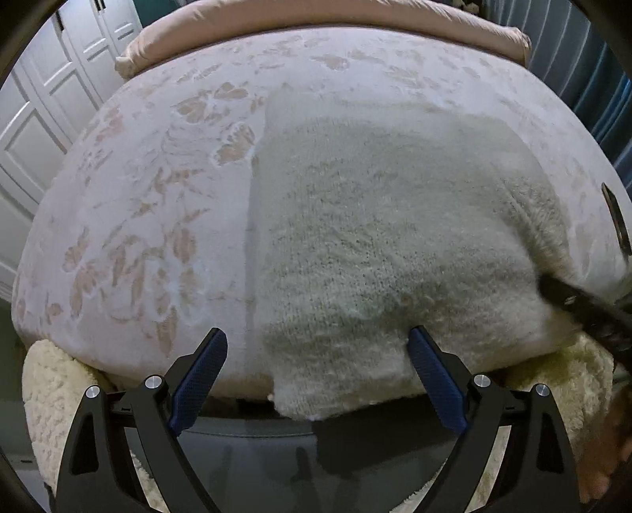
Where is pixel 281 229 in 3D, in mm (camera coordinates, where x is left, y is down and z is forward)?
(18, -17, 119)

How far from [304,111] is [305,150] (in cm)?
4.9

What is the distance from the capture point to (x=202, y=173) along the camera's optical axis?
0.224m

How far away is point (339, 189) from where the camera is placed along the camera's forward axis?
120mm

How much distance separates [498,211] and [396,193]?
7.7cm

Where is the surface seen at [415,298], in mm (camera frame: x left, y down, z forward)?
(-45, 15, 105)

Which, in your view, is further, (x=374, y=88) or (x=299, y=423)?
(x=374, y=88)

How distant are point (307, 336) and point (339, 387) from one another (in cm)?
2.9

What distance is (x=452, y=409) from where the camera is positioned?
6.1 centimetres

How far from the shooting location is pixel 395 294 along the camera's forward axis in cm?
10.3

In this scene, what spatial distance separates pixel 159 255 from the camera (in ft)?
0.612

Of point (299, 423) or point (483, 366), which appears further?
point (299, 423)

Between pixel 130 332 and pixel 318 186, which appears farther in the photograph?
pixel 130 332

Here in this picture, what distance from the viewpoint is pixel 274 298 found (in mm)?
109

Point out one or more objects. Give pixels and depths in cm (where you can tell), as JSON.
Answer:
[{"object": "bed", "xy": [150, 205], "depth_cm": 21.1}, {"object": "cream knit garment", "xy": [387, 245], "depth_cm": 10.9}, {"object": "pink pillow", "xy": [316, 19]}]

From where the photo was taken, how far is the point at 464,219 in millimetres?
118

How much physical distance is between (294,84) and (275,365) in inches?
14.76

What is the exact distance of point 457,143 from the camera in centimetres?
14.2
